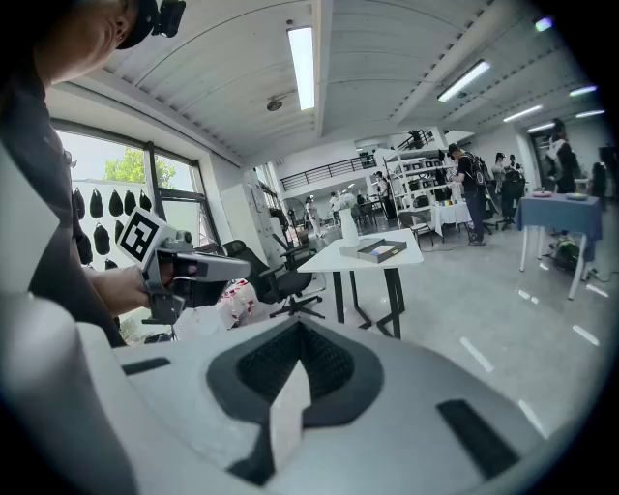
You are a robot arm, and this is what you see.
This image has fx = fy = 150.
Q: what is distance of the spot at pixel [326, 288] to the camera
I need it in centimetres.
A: 199.6 centimetres
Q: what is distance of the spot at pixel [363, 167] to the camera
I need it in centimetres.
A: 418.8 centimetres
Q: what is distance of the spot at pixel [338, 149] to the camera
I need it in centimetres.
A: 406.1 centimetres
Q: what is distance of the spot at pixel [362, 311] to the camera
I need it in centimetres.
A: 128.9 centimetres
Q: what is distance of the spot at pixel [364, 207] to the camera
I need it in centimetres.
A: 416.3 centimetres
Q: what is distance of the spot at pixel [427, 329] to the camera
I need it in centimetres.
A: 87.0 centimetres
